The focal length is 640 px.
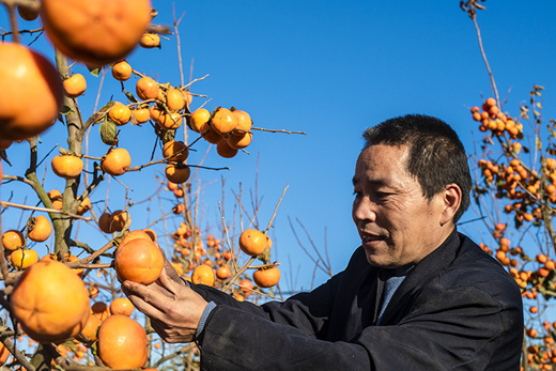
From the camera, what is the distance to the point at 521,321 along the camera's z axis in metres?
2.31

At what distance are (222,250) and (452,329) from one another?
3.26 meters

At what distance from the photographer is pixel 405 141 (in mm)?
2528

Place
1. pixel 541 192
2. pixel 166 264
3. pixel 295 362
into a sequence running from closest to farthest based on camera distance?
pixel 295 362, pixel 166 264, pixel 541 192

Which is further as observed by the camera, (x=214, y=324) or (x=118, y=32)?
(x=214, y=324)

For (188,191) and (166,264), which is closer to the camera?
(166,264)

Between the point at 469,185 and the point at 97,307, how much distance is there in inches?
63.6

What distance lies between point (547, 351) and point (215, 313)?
17.9ft

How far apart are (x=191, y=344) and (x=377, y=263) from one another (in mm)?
1580

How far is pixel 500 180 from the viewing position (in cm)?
616

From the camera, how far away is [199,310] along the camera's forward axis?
1.84 meters

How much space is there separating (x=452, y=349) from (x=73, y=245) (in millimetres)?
1457

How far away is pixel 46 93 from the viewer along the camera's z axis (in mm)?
869

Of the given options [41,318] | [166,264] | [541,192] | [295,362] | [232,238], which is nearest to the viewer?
[41,318]

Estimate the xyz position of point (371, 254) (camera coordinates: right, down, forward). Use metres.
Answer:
(0.35, 0.26, 2.52)

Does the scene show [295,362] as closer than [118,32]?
No

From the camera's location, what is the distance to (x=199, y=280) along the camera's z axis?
2572 millimetres

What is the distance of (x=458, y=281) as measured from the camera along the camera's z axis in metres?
2.22

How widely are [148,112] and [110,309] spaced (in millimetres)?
954

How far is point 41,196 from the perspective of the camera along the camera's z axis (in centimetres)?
244

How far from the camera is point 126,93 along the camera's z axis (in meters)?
2.43

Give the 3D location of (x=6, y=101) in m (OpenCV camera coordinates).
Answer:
(-0.37, -0.12, 0.84)

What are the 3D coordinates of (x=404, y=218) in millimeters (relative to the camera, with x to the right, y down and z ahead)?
(465, 121, 2457)
